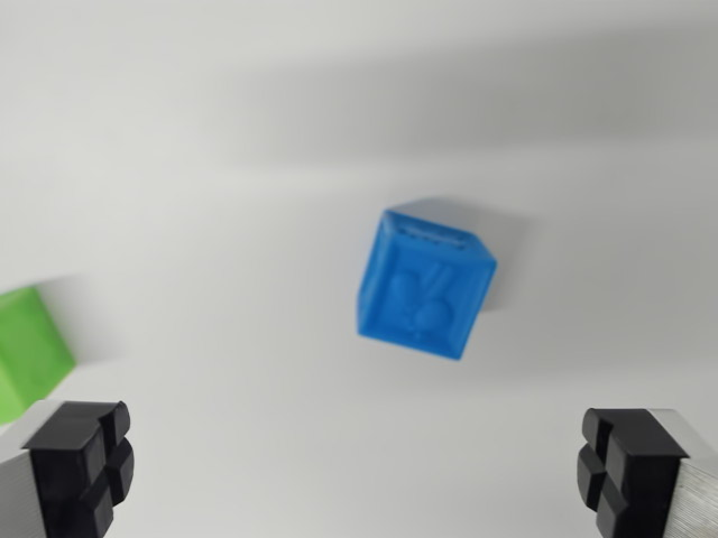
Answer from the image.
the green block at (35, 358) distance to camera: 0.301 m
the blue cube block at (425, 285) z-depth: 0.272 m
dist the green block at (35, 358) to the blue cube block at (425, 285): 0.208 m
